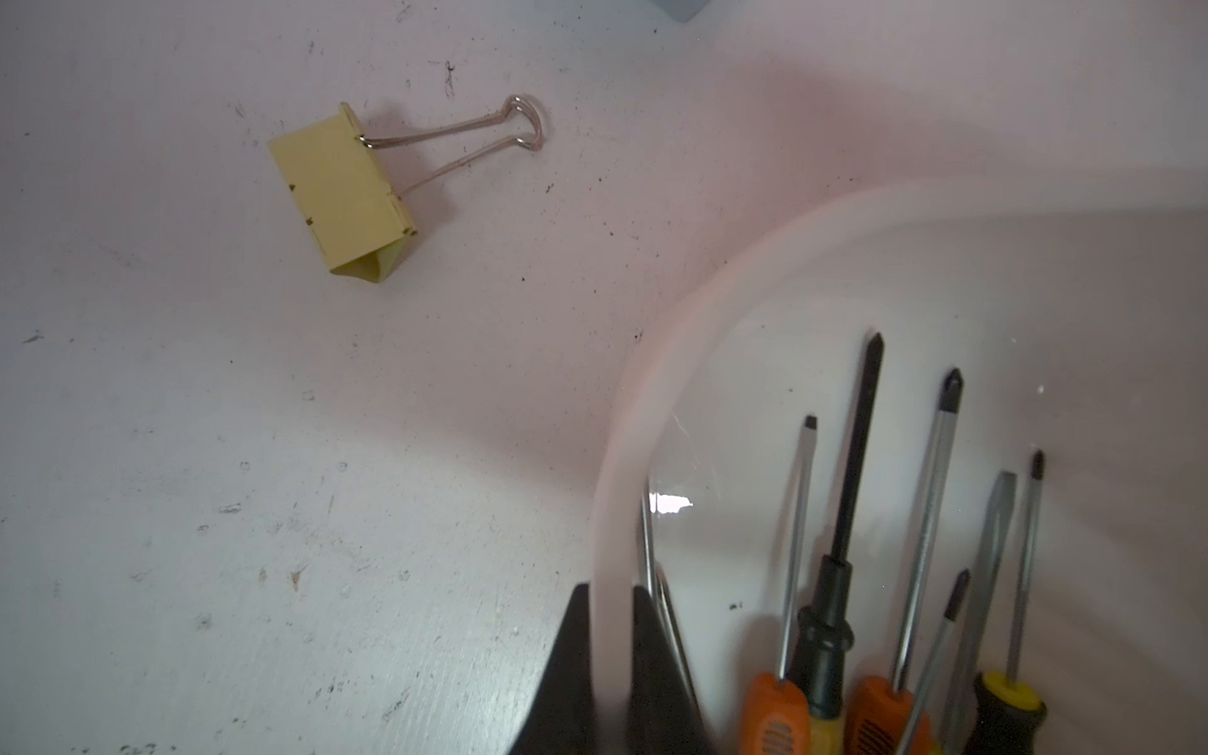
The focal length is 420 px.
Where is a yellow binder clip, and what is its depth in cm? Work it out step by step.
Position in the image: (358, 218)
Edge pixels: (306, 220), (531, 103)
Size in the image = sqrt((531 - 306)**2 + (220 - 103)**2) = 254 px
Actual size ~ 9.8 cm
Distance = focal length * actual size / size in the image = 420 * 9.8 / 254 = 16.2 cm
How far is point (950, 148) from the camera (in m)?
0.20
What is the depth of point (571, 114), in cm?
18.3
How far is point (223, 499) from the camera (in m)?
0.16
